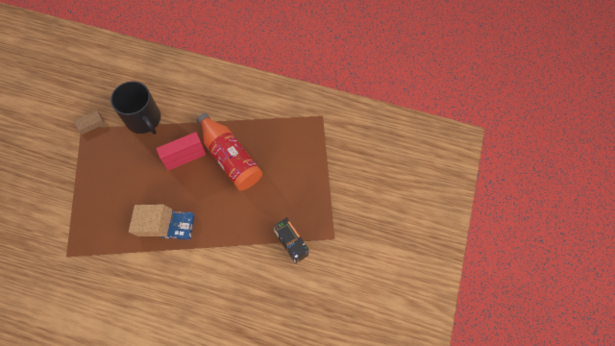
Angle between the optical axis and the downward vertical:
22 degrees
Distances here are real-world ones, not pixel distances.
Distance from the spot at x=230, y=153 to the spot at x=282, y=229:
208 mm
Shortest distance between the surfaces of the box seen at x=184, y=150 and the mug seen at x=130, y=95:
53 mm
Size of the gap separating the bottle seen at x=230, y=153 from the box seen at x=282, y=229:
122 mm
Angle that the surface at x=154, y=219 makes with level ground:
19 degrees
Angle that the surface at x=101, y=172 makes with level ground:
0 degrees
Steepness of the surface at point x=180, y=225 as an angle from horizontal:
0 degrees
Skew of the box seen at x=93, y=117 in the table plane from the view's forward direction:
56 degrees
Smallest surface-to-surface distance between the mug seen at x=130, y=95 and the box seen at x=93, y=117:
46 mm
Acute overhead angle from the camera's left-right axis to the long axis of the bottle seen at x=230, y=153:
53 degrees
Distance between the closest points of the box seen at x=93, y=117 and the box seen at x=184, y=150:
180 mm
